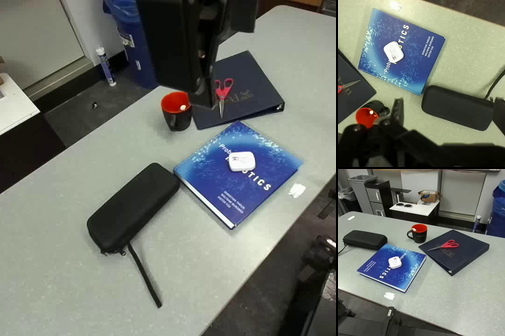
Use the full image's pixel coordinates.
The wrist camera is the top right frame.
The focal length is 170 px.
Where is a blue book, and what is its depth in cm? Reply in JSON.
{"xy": [415, 59], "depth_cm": 54.0}
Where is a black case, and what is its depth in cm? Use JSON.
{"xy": [458, 108], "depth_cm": 54.9}
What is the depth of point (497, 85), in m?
0.555
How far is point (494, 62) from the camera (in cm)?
53.1
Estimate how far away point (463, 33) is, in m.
0.519
